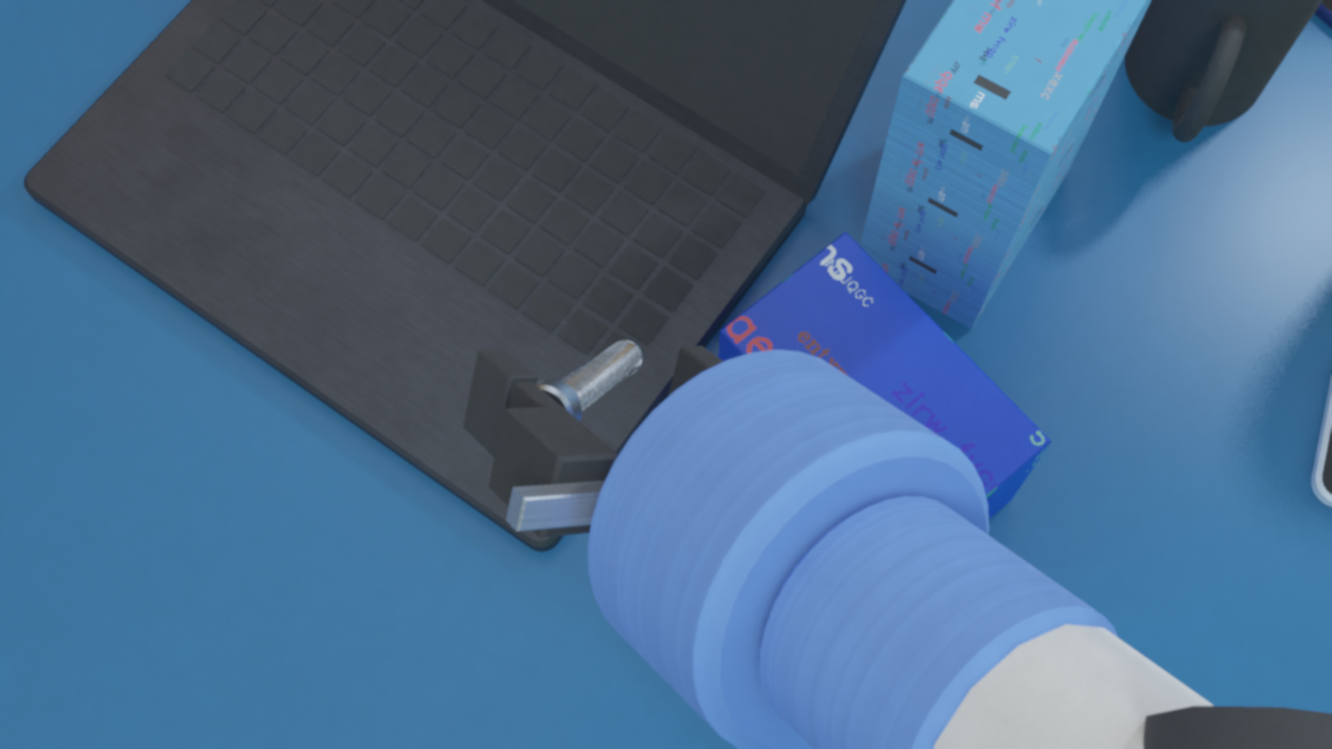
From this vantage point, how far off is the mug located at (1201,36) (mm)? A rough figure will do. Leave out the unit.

702

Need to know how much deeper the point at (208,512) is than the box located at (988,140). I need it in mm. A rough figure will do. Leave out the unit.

108

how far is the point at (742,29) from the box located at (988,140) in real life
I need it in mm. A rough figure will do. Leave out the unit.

160

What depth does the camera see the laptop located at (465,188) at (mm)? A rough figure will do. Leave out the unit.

738

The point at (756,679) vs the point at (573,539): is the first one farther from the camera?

nope

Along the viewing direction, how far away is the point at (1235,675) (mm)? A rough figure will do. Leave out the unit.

670

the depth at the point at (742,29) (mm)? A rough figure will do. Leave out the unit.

708

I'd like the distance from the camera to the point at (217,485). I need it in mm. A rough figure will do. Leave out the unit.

700

